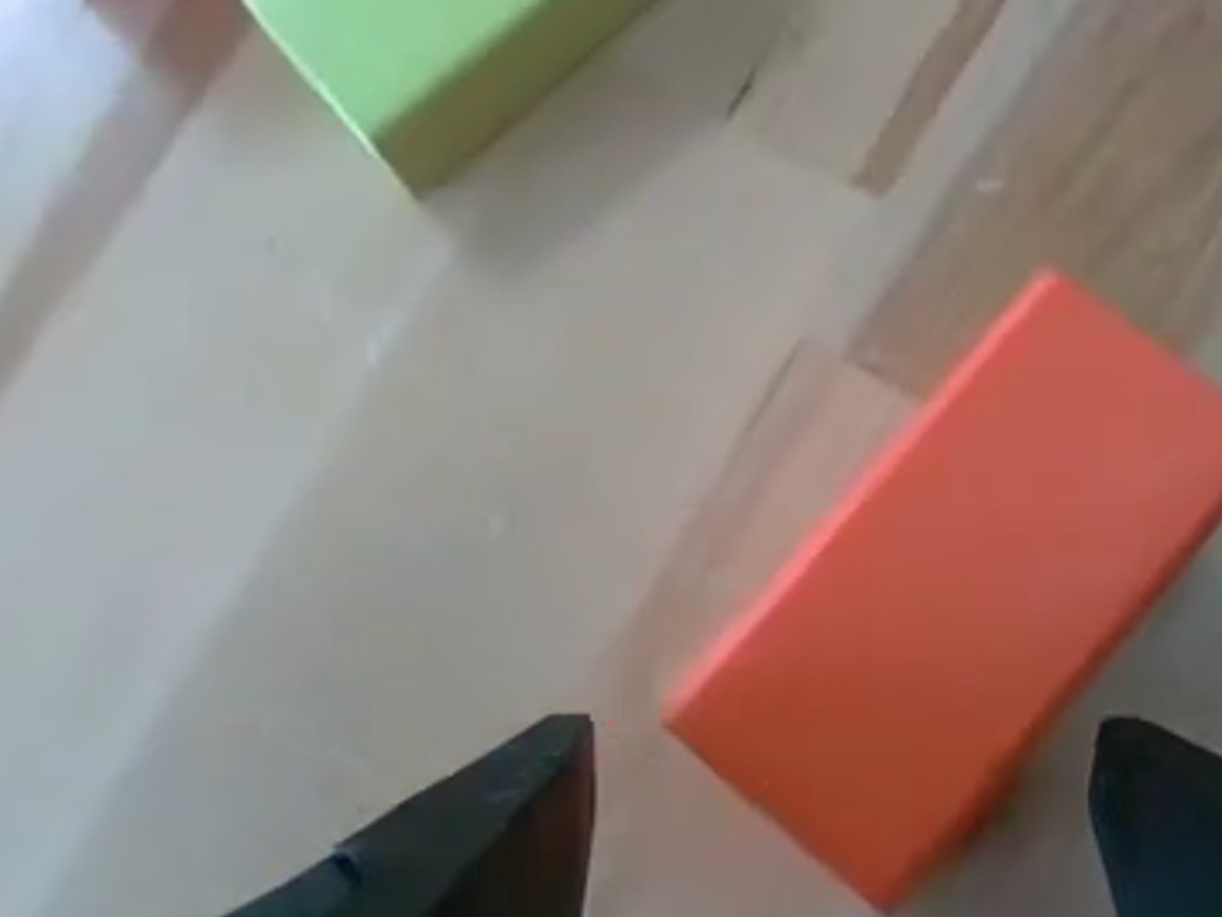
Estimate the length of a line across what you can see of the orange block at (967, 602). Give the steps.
True size ≈ 2.8 cm
Edge pixels: (842, 490), (1072, 696)
Size in the image = √((1072 − 842)² + (696 − 490)²) = 309 px
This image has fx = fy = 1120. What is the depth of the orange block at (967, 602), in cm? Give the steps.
Depth = focal length × true size / size in the image = 1120 × 2.8 / 309 = 10.1 cm
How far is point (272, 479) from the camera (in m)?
0.142
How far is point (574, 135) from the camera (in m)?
0.146
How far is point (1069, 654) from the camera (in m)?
0.100
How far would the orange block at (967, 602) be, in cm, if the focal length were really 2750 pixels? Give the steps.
Depth = focal length × true size / size in the image = 2750 × 2.8 / 309 = 24.9 cm
